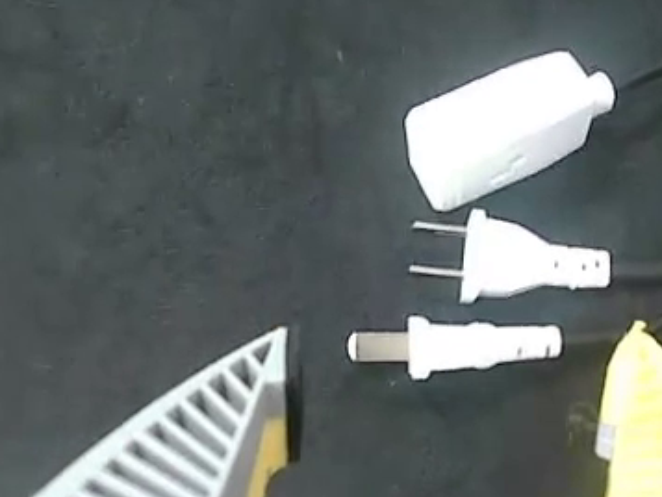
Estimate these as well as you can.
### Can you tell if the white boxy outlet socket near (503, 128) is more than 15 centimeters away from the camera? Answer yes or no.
yes

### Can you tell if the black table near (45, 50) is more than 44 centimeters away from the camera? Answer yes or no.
no

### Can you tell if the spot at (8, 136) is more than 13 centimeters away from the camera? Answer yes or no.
yes

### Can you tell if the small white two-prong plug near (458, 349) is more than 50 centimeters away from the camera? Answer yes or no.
no

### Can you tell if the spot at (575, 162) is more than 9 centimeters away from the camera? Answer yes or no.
yes

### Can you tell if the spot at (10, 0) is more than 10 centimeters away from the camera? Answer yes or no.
yes

